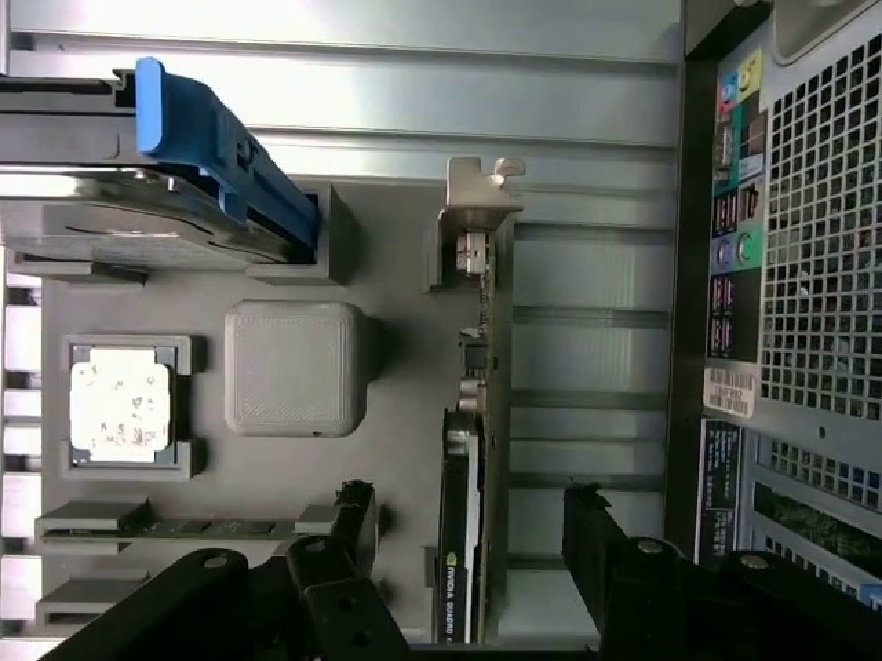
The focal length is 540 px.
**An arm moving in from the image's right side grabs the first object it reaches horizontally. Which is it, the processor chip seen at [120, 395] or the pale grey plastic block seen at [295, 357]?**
The pale grey plastic block

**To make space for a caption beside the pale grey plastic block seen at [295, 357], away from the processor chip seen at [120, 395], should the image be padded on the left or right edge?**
Right

